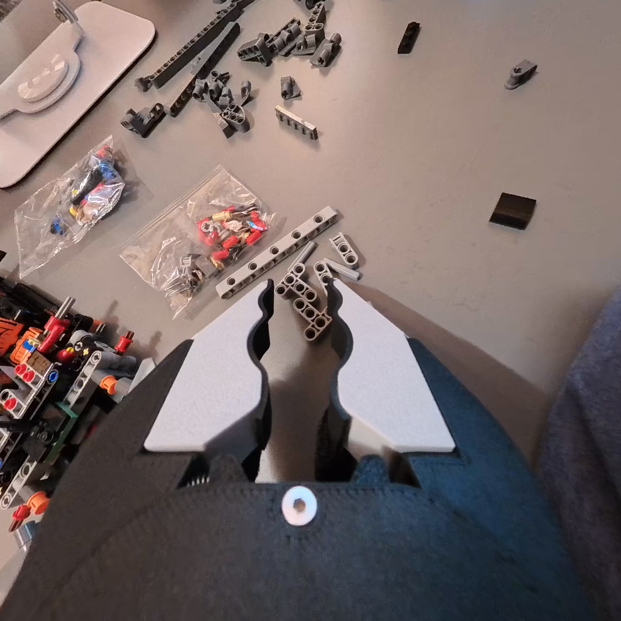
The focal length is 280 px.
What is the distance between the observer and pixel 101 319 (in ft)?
0.629

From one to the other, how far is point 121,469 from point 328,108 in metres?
0.234

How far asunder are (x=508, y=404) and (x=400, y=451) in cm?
9.5

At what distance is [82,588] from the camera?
0.039 meters

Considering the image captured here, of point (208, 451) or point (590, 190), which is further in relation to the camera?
point (590, 190)

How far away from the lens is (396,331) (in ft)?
0.322

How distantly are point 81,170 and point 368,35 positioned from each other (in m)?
0.250

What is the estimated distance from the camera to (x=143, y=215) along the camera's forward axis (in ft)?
0.694

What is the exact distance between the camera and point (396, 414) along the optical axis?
70 millimetres

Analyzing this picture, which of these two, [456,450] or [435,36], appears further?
[435,36]

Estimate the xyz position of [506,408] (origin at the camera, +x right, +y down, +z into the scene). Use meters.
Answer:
(0.087, 0.044, 0.127)

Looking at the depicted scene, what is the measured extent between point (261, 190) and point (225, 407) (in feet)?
0.539

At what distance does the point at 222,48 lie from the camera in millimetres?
243

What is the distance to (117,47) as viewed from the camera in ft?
0.931

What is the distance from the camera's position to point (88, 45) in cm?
29.8

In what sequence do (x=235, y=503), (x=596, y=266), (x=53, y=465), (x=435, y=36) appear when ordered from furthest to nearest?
(x=435, y=36)
(x=53, y=465)
(x=596, y=266)
(x=235, y=503)

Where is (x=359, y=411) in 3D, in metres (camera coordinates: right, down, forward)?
(0.012, 0.025, 0.070)

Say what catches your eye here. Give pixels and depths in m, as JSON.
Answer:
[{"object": "long light grey beam", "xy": [278, 252], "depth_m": 0.174}, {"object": "light grey L-shaped beam", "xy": [305, 306], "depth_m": 0.154}]
